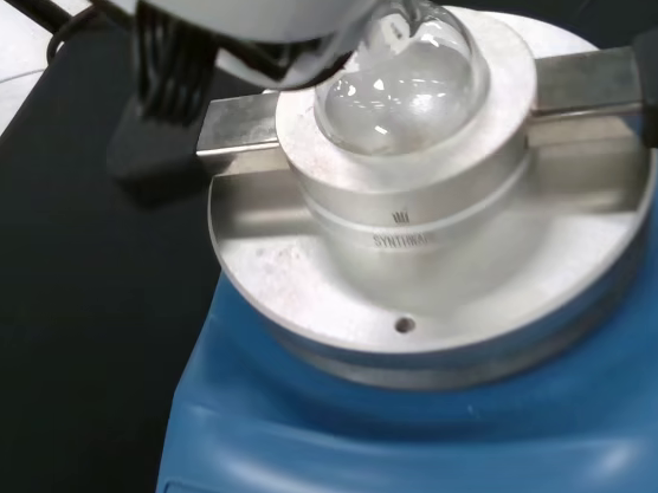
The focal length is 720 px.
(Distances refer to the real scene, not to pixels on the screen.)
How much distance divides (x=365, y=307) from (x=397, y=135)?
0.050 m

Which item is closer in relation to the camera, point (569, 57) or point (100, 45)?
point (569, 57)

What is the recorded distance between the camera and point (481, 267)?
0.674 ft

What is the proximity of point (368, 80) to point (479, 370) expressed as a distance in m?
0.089

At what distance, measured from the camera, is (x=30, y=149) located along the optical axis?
0.431 m

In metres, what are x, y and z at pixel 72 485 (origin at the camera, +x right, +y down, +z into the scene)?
(-0.102, 0.095, 0.292)

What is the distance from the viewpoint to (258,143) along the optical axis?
226 millimetres

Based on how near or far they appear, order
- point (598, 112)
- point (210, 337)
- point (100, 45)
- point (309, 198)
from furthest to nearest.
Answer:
point (100, 45) → point (210, 337) → point (309, 198) → point (598, 112)

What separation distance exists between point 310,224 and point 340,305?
1.28 inches

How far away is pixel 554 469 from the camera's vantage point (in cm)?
20.0

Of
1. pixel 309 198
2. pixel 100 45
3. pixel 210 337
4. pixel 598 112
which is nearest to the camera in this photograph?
pixel 598 112

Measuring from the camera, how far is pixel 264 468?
22.2cm

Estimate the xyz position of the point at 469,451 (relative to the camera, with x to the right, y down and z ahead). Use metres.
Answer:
(0.040, 0.059, 0.209)

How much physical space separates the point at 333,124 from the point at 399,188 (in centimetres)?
2.9

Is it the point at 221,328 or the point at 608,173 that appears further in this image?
the point at 221,328

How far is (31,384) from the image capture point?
32.7cm

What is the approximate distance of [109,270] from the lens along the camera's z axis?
35.7cm

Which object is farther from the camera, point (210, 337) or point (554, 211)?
point (210, 337)

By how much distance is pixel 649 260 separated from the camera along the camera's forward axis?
0.757ft

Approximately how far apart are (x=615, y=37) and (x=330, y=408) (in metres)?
0.257

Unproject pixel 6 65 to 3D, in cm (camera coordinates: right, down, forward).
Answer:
(-74.6, -42.0, 170.1)

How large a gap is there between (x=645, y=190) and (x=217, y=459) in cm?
15.2

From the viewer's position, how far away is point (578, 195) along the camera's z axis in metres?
0.210
